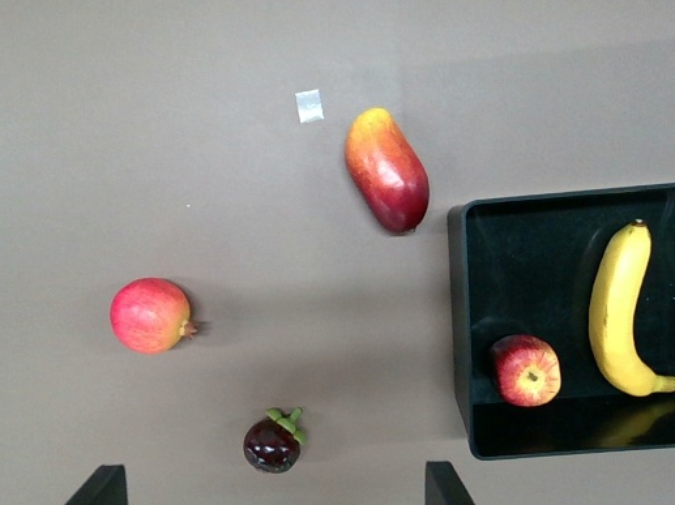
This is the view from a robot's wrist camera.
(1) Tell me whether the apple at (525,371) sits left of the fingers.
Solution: Nope
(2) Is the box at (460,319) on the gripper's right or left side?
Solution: right
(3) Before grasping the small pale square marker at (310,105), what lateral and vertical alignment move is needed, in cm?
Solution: 0.9 right, 21.1 up
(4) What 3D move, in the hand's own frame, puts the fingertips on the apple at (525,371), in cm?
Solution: 21.7 right, 5.1 down, 32.0 forward
